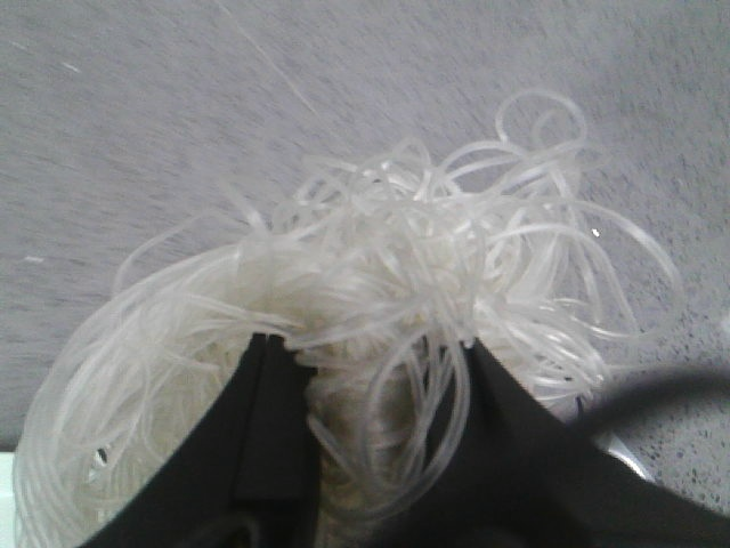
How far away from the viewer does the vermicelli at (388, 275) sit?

122 mm.

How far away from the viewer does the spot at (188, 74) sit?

320 mm.

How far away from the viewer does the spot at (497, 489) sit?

74 mm.

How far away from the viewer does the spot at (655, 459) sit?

242 mm.

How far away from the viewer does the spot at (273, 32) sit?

343 mm.

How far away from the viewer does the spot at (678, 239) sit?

299 mm.

